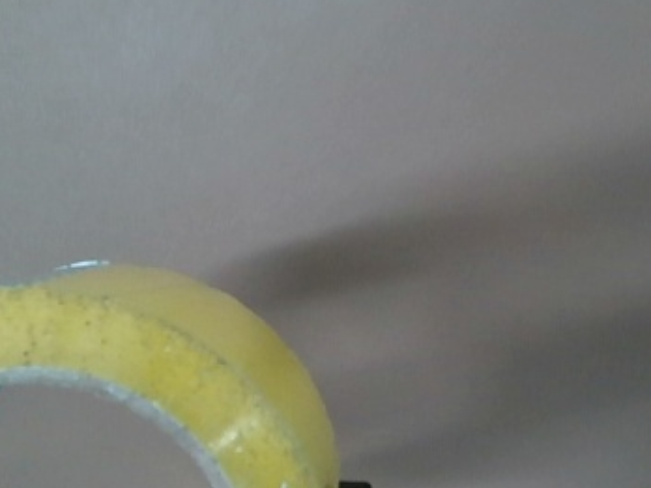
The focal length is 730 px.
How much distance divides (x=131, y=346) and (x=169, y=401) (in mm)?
12

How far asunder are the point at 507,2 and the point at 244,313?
169 mm

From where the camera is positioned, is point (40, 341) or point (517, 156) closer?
point (40, 341)

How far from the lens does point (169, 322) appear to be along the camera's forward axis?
0.135 metres

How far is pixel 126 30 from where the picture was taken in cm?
29.2

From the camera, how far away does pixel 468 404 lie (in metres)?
0.305

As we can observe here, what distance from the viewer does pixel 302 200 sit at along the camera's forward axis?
0.297 meters

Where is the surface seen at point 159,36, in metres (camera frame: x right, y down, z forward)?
(-0.066, -0.082, 0.291)

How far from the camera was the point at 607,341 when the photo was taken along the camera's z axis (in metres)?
0.291

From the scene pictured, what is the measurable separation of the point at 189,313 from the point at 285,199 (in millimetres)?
156

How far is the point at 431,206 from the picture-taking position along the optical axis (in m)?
0.290

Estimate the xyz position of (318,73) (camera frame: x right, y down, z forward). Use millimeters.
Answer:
(-2, -66, 285)

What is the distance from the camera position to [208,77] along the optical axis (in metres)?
0.291

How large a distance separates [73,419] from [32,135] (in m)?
0.126

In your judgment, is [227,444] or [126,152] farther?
[126,152]

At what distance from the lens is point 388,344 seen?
0.305m

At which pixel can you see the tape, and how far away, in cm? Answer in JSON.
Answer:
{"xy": [25, 447], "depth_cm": 33.2}

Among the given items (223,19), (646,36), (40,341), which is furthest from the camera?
(223,19)
